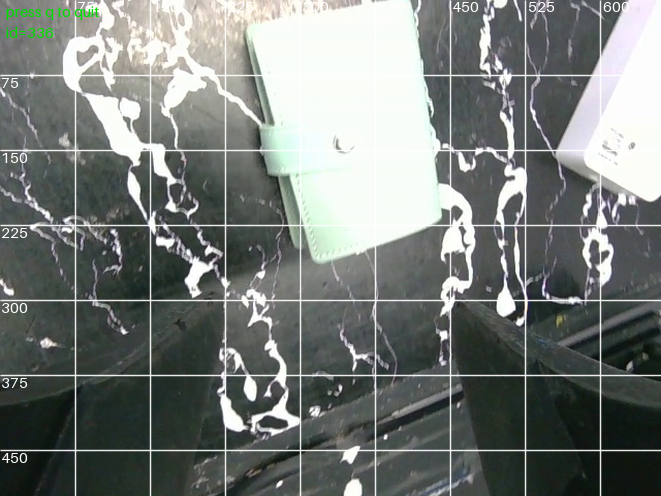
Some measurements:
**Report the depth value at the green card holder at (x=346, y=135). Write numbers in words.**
twenty centimetres

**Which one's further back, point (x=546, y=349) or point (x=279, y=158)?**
point (x=279, y=158)

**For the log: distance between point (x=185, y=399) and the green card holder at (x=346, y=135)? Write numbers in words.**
thirteen centimetres

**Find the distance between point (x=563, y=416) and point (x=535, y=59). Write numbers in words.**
twenty-two centimetres

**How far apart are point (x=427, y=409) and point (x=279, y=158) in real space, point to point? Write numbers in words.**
nineteen centimetres

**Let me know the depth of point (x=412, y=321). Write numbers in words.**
twenty-six centimetres

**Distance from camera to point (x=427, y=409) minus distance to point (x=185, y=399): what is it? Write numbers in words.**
eighteen centimetres

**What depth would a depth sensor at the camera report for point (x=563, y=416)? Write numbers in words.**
seven centimetres

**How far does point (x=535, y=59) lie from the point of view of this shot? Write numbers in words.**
twenty-four centimetres

